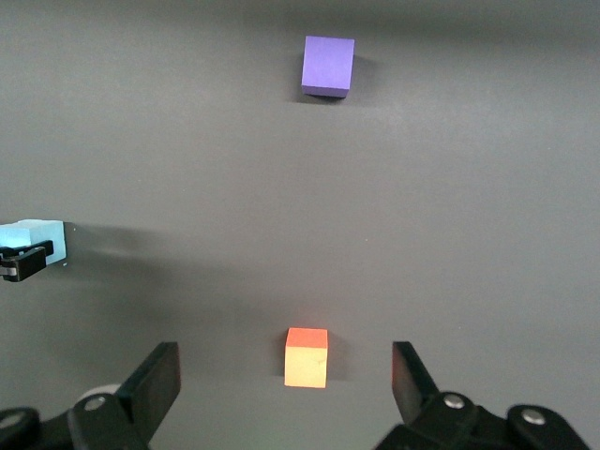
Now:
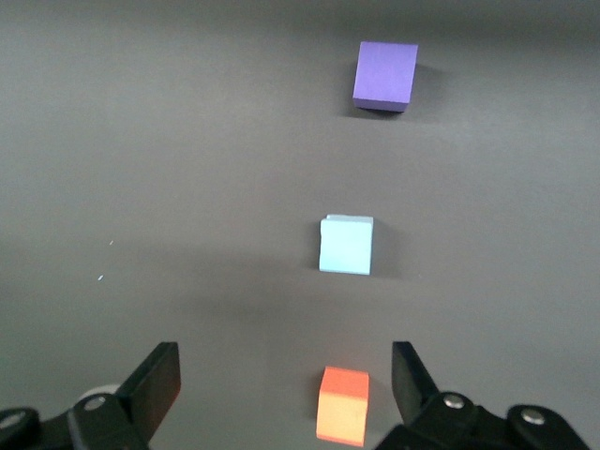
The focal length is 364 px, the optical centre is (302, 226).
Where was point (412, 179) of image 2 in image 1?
[356, 156]
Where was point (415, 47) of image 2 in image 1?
[352, 41]
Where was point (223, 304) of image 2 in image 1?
[191, 279]
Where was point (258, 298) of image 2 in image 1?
[224, 271]
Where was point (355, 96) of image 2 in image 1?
[304, 83]
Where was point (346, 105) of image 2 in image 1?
[295, 92]
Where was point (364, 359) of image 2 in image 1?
[322, 317]
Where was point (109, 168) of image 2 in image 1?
[68, 156]
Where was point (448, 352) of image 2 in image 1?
[393, 304]
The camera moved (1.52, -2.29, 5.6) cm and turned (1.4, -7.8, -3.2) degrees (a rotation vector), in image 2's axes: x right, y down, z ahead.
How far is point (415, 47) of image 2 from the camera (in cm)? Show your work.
Match in image 1: (352, 41)
Lens distortion: small
With the camera's turn undone = (352, 41) rotated by (-1.4, 7.8, 3.2) degrees = (413, 51)
Parallax in y = 51 - 47 = 4 px, too small to triangulate
Depth by eye ≈ 37.8 cm
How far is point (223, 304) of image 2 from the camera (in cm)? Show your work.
Match in image 1: (191, 279)
Lens distortion: small
With the camera's turn undone = (191, 279) rotated by (-1.4, 7.8, 3.2) degrees = (240, 282)
Parallax in y = 282 - 304 = -22 px
Pixels from centre = 282 - 226 = 56 px
Depth = (focal length · move down - pixels from centre · move ahead) / parallax = (364 · (-2.29) - 56 · 5.6) / (-22) = (-833.56 - 313.6) / (-22) = -1147.16 / (-22) = 52.1 cm
